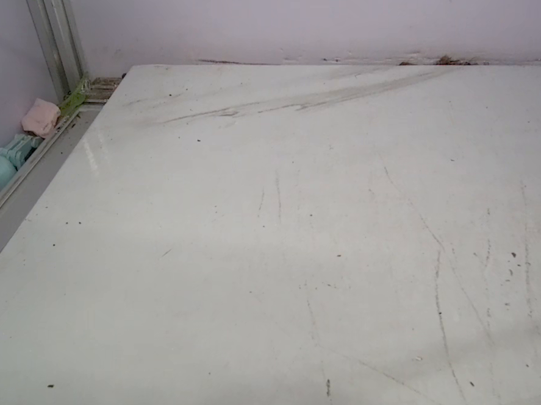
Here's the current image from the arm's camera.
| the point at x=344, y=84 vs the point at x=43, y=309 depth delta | 7 in. |
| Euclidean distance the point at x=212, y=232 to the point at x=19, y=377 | 5 in. |
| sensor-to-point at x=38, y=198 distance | 11 in. |
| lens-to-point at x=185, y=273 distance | 9 in. |
